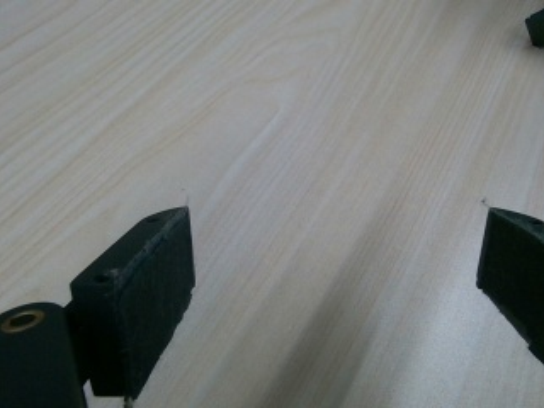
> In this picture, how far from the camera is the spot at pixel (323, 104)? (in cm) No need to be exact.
18 cm
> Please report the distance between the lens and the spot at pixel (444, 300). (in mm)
141 mm
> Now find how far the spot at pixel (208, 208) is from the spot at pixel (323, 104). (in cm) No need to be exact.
8 cm
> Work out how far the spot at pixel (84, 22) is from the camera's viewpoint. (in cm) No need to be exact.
21 cm
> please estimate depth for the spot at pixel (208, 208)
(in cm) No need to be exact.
16 cm
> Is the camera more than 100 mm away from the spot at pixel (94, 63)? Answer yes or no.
yes
